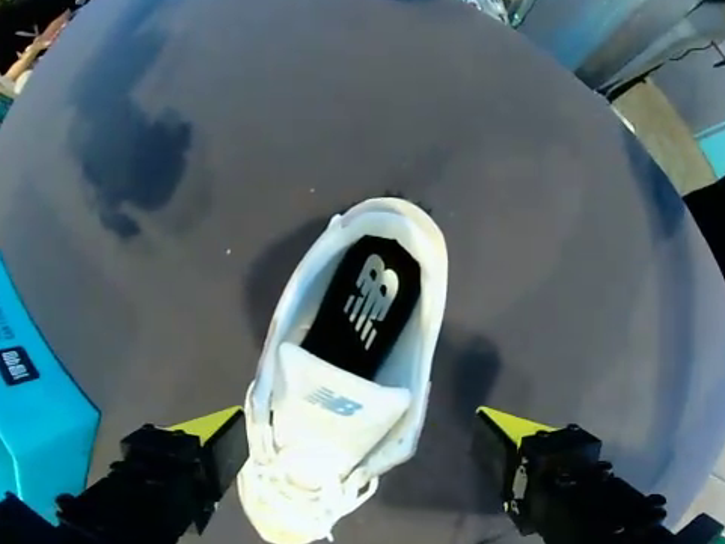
For the log: distance between the spot at pixel column 128, row 189 and the black insole @ column 362, row 302?
In the real scene, the spot at pixel column 128, row 189 and the black insole @ column 362, row 302 are separated by 0.268 m, point to point.
For the log: distance between the white tongue @ column 336, row 406 and the spot at pixel column 452, row 377?
In the real scene, the white tongue @ column 336, row 406 and the spot at pixel column 452, row 377 are separated by 0.142 m, point to point.
For the log: distance between the spot at pixel column 428, row 305 and the spot at pixel column 327, row 427?
In the real scene, the spot at pixel column 428, row 305 and the spot at pixel column 327, row 427 are separated by 0.083 m, point to point.
For the log: distance between the spot at pixel column 234, row 505 and the spot at pixel column 599, row 216?
In the real scene, the spot at pixel column 234, row 505 and the spot at pixel column 599, row 216 are separated by 0.478 m, point to point.
Which of these is closer to the viewer: the spot at pixel column 327, row 427 or the spot at pixel column 128, row 189?
Comparing the spot at pixel column 327, row 427 with the spot at pixel column 128, row 189, the nearer to the camera is the spot at pixel column 327, row 427.
